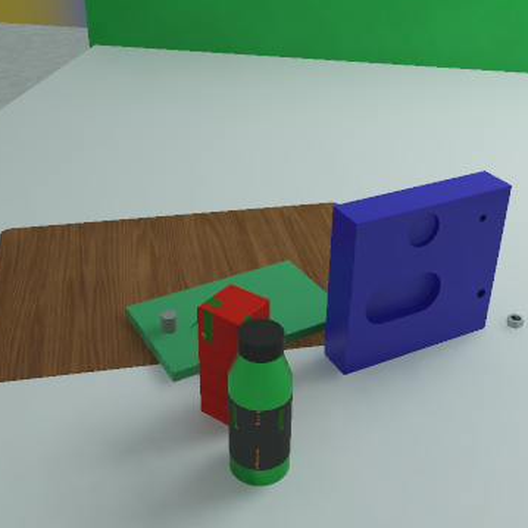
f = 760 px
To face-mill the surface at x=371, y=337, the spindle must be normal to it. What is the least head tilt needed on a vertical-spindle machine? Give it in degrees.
90 degrees

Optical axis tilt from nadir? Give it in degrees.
59 degrees

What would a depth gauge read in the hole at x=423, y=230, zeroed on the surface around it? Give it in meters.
0.005 m

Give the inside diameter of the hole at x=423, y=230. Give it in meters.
0.030 m

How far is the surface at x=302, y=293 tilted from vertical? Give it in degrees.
90 degrees

